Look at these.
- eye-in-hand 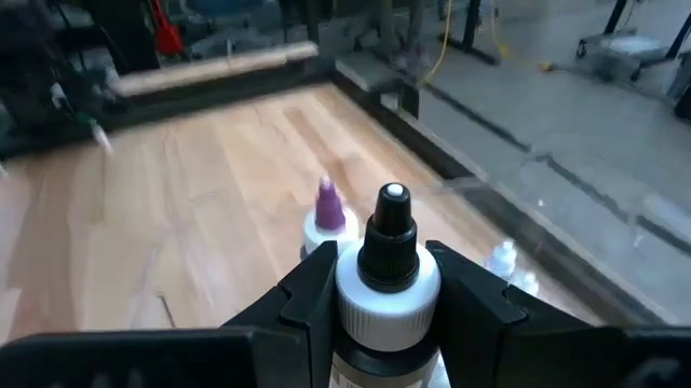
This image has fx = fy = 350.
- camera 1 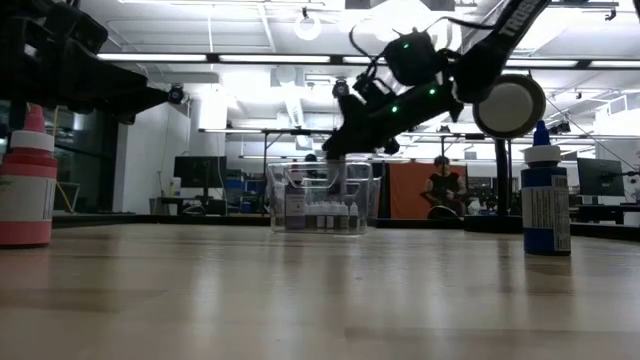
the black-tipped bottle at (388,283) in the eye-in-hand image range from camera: 82 mm
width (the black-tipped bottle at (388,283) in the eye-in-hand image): 12 mm
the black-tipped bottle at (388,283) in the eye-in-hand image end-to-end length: 26 mm
